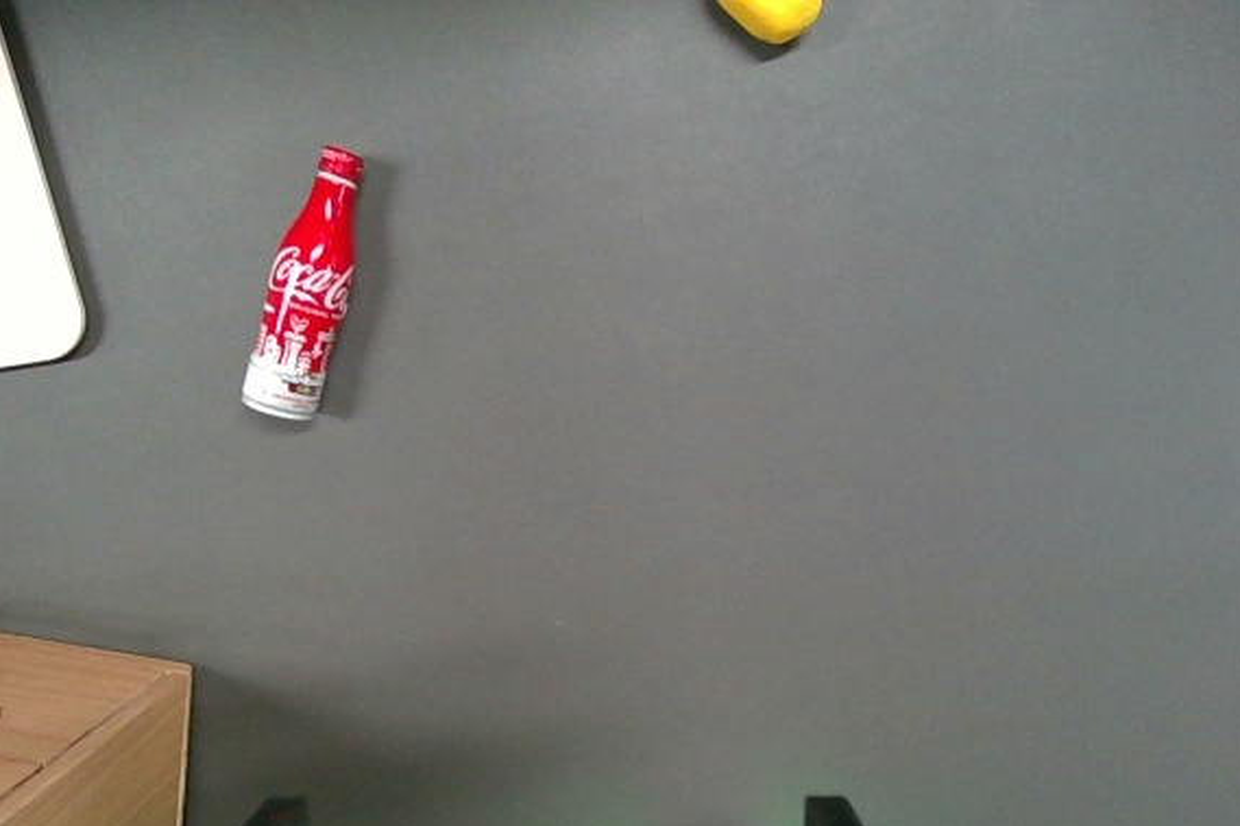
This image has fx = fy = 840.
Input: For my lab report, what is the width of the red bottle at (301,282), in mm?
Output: Close to 54 millimetres.
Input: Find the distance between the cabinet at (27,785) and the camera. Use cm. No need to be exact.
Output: 52 centimetres.
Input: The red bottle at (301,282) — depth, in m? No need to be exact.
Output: I'd estimate 0.57 metres.
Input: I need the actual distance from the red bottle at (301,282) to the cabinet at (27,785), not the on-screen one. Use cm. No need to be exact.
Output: Somewhere around 37 centimetres.
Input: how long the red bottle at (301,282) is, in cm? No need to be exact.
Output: I'd say 19 centimetres.
